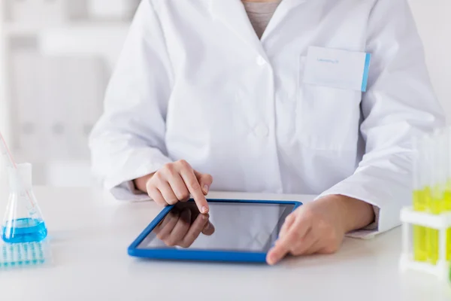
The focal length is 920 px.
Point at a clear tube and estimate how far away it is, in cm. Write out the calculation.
Location: (419, 200)
Edge pixels: (418, 137), (421, 260)
Size in the image = √((421 − 418)² + (260 − 137)²) = 123 px
Physical size ≈ 14.7 cm
Depth = focal length × physical size ÷ size in the image = 920 × 14.7 ÷ 123 = 110.0 cm
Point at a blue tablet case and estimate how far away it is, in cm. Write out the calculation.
Location: (200, 252)
Edge pixels: (129, 250), (301, 204)
Size in the image = √((301 − 129)² + (250 − 204)²) = 178 px
Physical size ≈ 22.0 cm
Depth = focal length × physical size ÷ size in the image = 920 × 22.0 ÷ 178 = 113.7 cm
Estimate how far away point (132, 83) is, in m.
1.670
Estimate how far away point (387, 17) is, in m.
1.611
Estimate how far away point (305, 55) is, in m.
1.616
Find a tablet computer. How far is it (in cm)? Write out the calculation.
Location: (214, 231)
Edge pixels: (131, 243), (301, 204)
Size in the image = √((301 − 131)² + (243 − 204)²) = 174 px
Physical size ≈ 23.1 cm
Depth = focal length × physical size ÷ size in the image = 920 × 23.1 ÷ 174 = 122.1 cm
